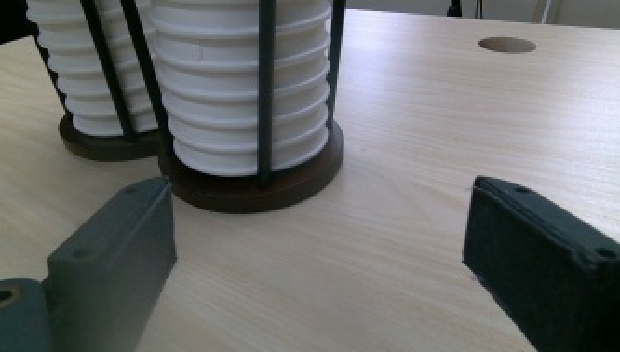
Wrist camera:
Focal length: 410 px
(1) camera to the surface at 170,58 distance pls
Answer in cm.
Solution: Somewhere near 17.5 cm.
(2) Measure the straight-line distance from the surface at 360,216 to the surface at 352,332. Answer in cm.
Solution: My estimate is 6.4 cm.
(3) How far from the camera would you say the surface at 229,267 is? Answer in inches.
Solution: I'd estimate 6.8 in.
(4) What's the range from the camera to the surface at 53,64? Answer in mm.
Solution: 231 mm.
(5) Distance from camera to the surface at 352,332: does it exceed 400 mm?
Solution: no
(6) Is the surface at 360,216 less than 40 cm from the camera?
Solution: yes
